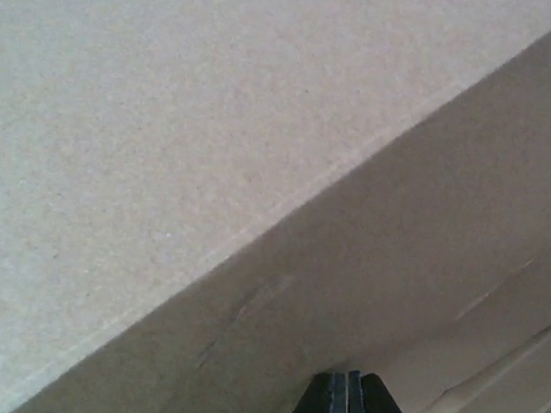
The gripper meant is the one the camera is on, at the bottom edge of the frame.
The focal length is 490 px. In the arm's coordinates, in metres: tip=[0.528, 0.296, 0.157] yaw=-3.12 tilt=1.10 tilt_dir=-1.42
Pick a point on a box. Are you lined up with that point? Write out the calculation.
Box: pixel (257, 159)
Where the gripper would land if lowered vertically: (345, 402)
Offset right in the picture ~ -0.003 m
Offset up in the picture ~ 0.023 m
Picture right, in the arm's axes = (cos(yaw), sin(yaw)) = (cos(-3.12), sin(-3.12)) = (-1.000, -0.022)
Picture up, in the arm's axes = (-sin(yaw), cos(yaw)) = (0.022, -1.000)
Move = offset right * picture right + offset up * picture up = -0.003 * (-1.000, -0.022) + 0.023 * (0.022, -1.000) = (0.004, -0.023) m
New position = tip + move = (0.528, 0.296) + (0.004, -0.023) = (0.532, 0.273) m
Length of the move = sqrt(0.004**2 + (-0.023)**2) = 0.023 m
Lined up (within 0.02 m)? 0.023 >= 0.02, so no
